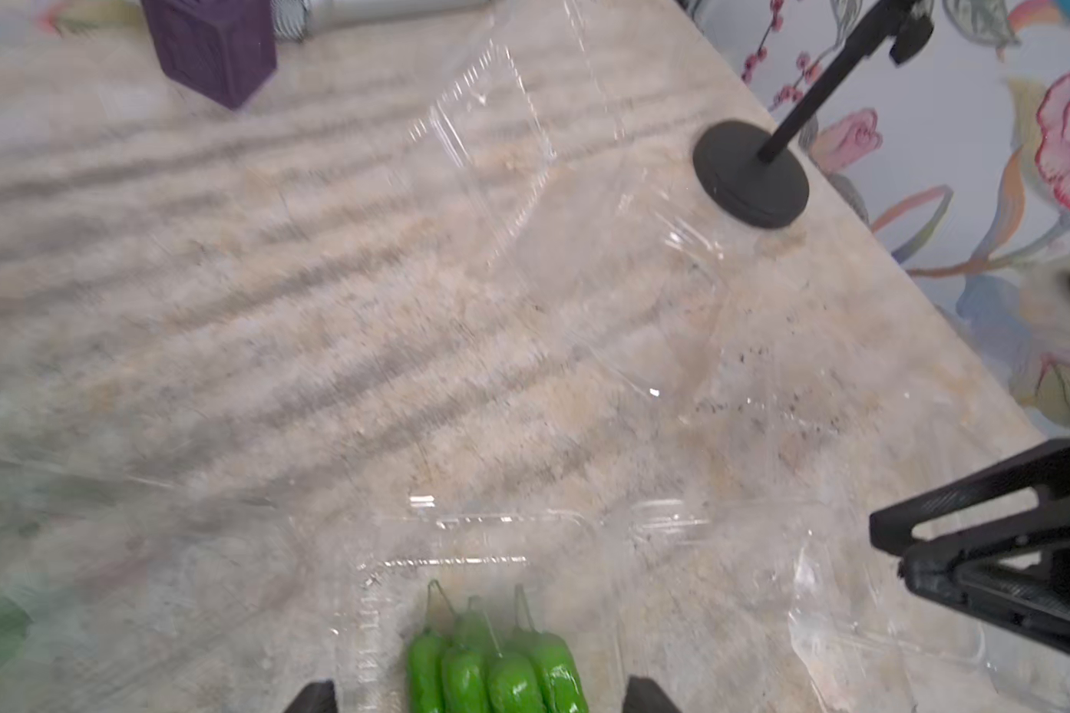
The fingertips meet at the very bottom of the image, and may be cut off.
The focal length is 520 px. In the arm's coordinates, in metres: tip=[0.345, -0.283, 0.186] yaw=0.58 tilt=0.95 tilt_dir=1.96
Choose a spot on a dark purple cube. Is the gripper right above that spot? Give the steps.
Dark purple cube: pixel (207, 11)
Where the gripper would land: (391, 697)
Gap right in the picture ~ -0.143 m
Gap up in the picture ~ 0.352 m
Picture right, in the arm's axes = (cos(yaw), sin(yaw)) = (cos(0.58), sin(0.58)) = (0.836, 0.548)
Picture up, in the arm's axes = (-sin(yaw), cos(yaw)) = (-0.548, 0.836)
Move = gap right * picture right + gap up * picture up = -0.143 * (0.836, 0.548) + 0.352 * (-0.548, 0.836) = (-0.312, 0.216) m
Target = tip + move = (0.345, -0.283) + (-0.312, 0.216) = (0.033, -0.067) m
Distance to move = sqrt((-0.312)**2 + 0.216**2) = 0.379 m
Lined up (within 0.02 m)? 0.379 >= 0.02, so no
